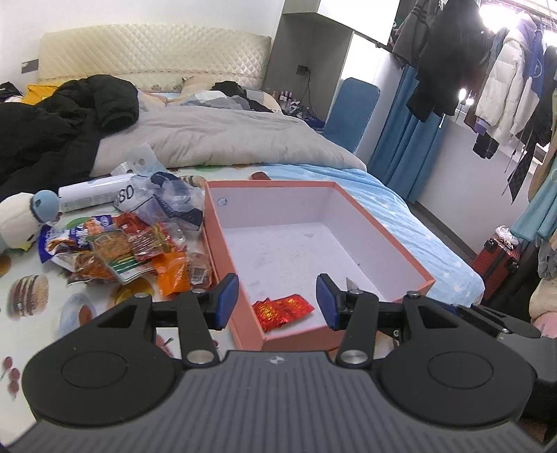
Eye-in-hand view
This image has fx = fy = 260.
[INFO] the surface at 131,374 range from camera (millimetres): 47
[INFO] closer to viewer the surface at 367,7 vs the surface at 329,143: surface at 329,143
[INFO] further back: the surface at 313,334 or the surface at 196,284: surface at 196,284
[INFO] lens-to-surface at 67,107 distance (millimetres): 547
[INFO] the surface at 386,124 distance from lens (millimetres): 2209
